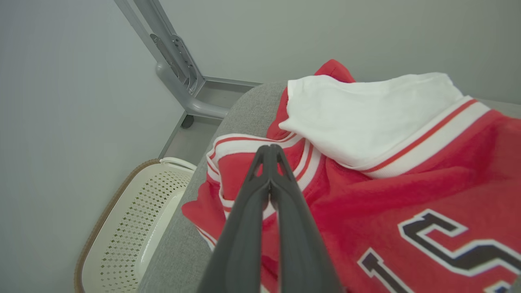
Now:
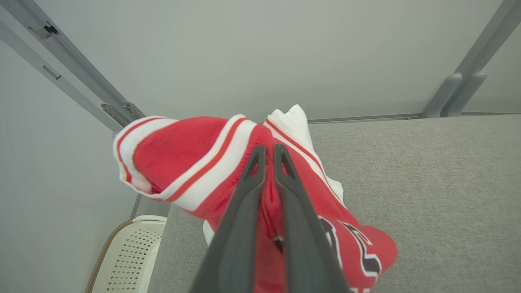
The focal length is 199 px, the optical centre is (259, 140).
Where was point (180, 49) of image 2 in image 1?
out of view
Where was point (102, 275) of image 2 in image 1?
[119, 208]
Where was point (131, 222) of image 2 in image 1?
[158, 161]
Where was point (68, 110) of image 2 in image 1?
[116, 24]
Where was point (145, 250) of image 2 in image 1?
[166, 195]
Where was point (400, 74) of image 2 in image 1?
out of view
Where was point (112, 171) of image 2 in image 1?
[149, 106]
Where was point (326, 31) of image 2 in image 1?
out of view
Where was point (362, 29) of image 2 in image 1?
out of view
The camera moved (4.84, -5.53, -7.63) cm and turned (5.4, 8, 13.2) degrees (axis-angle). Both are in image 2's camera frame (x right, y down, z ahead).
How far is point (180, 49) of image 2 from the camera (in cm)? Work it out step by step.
Match in image 1: out of view, so can't triangulate
Estimated depth ≈ 49.5 cm
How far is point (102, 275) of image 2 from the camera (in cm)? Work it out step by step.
Match in image 1: (119, 208)
Lens distortion: too large to triangulate
Estimated depth ≈ 47.3 cm
